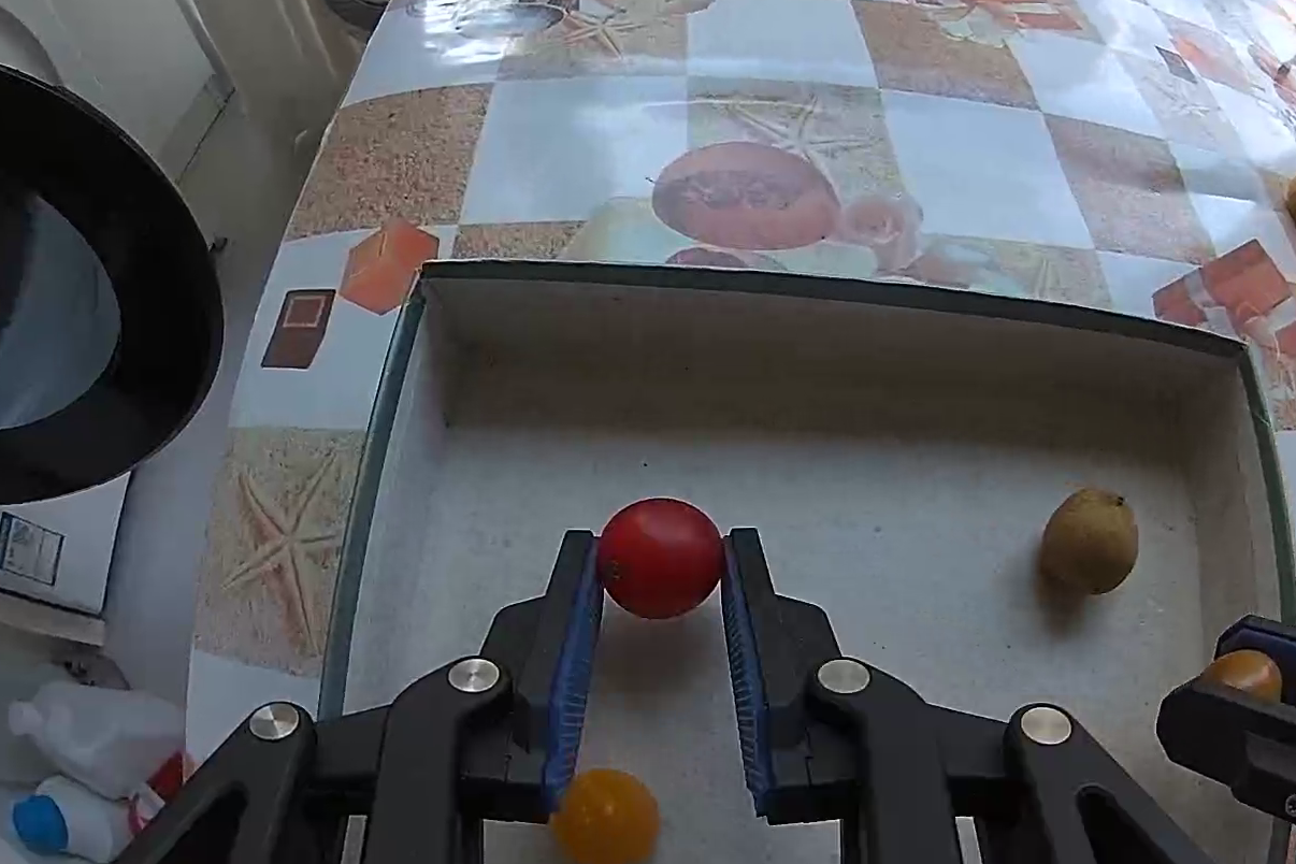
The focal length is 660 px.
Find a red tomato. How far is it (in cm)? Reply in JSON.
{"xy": [661, 548], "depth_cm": 11.2}
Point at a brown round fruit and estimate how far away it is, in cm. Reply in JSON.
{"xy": [1091, 529], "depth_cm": 11.9}
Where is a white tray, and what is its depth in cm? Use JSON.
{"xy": [901, 437], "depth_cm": 15.0}
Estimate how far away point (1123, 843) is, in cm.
4.5
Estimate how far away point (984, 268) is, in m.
0.175
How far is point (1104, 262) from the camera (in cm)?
17.7
